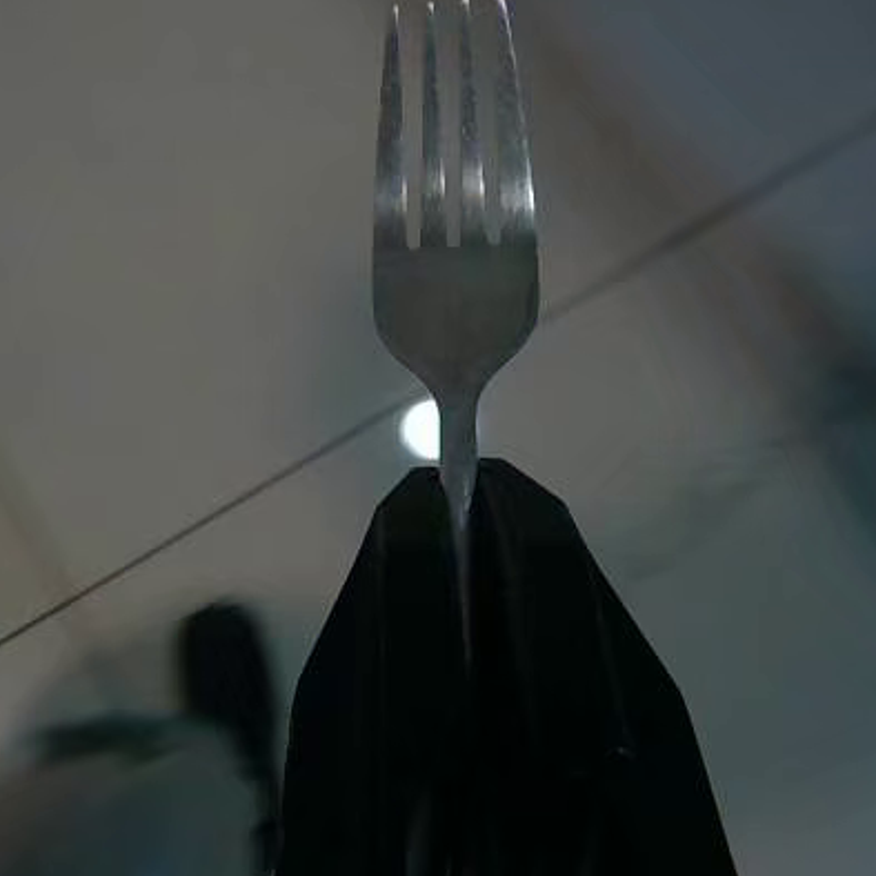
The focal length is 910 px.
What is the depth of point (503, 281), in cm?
12.1
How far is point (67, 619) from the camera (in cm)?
69.9
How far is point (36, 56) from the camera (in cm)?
83.4
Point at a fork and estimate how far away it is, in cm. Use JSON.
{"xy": [456, 307], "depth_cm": 11.9}
